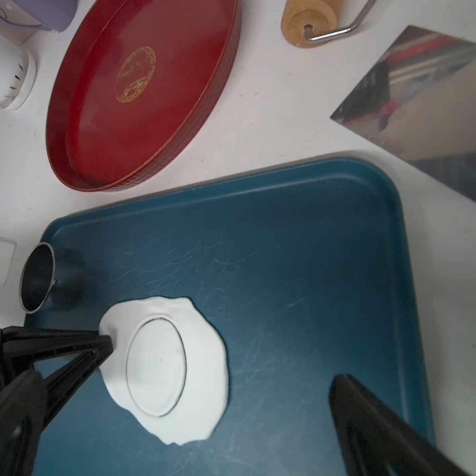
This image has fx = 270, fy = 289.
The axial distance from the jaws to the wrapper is 87 millimetres.
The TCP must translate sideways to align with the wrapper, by 35 millimetres to the left.
